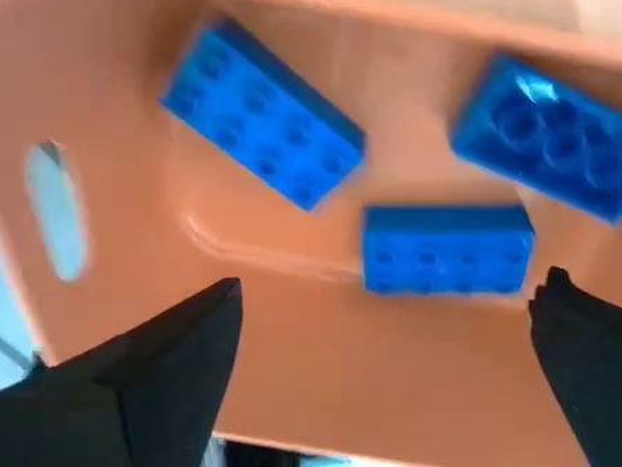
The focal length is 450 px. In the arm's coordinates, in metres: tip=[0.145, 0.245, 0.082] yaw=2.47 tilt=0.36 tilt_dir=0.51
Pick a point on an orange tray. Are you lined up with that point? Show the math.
Orange tray: at (309, 315)
Spot straight below the gripper: (395, 149)
Error right in the image ≈ -0.029 m
Error up in the image ≈ -0.068 m
Image right, in the arm's axes = (cos(yaw), sin(yaw)) = (cos(2.47), sin(2.47)) = (-0.783, 0.622)
Image up, in the arm's axes = (-sin(yaw), cos(yaw)) = (-0.622, -0.783)
Move = error right × image right + error up × image up = -0.029 × (-0.783, 0.622) + (-0.068) × (-0.622, -0.783) = (0.065, 0.035) m
Goal = tip + move = (0.145, 0.245) + (0.065, 0.035) = (0.210, 0.280) m
Length of the move = √(0.065² + 0.035²) = 0.074 m
Lined up (within 0.02 m)? 0.074 ≥ 0.02, so no
